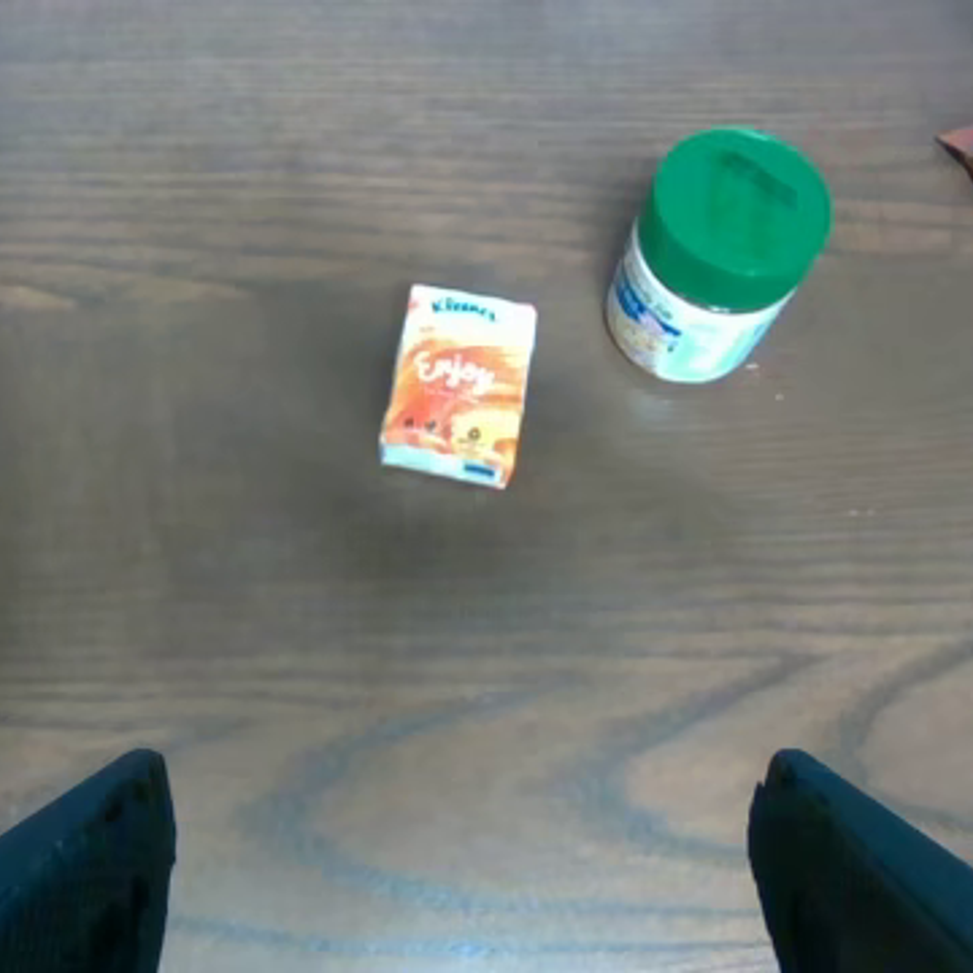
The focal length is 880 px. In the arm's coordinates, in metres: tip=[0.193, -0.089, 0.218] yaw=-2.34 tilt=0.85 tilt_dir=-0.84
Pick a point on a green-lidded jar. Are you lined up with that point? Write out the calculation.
Green-lidded jar: at (731, 231)
Where the gripper would land if it went straight down: (402, 833)
Gap right in the image ≈ 0.108 m
Gap up in the image ≈ 0.198 m
Image right, in the arm's axes = (cos(yaw), sin(yaw)) = (cos(-2.34), sin(-2.34)) = (-0.696, -0.718)
Image up, in the arm's axes = (-sin(yaw), cos(yaw)) = (0.718, -0.696)
Move = gap right × image right + gap up × image up = 0.108 × (-0.696, -0.718) + 0.198 × (0.718, -0.696) = (0.067, -0.215) m
New position = tip + move = (0.193, -0.089) + (0.067, -0.215) = (0.260, -0.304) m
Distance to move = √(0.067² + (-0.215)²) = 0.225 m
Lined up (within 0.02 m)? 0.225 ≥ 0.02, so no
